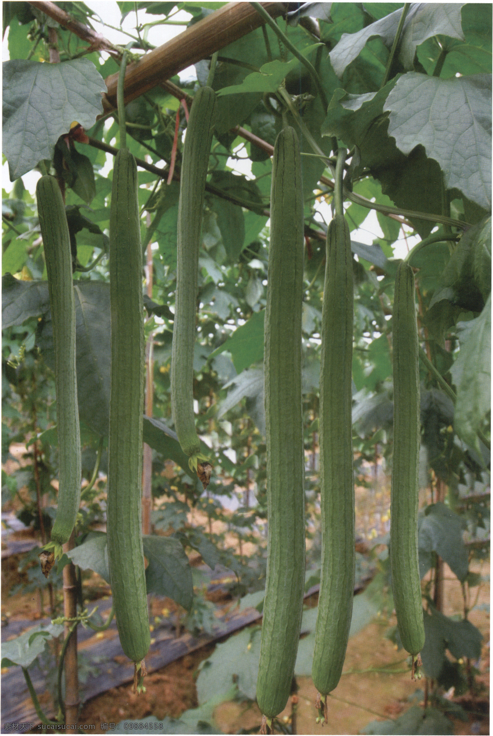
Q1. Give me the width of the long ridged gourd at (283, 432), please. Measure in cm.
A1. around 3.4 centimetres

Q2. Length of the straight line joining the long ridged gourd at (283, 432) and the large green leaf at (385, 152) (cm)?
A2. around 36.1 centimetres

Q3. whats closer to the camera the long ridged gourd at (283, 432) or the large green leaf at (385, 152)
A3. the long ridged gourd

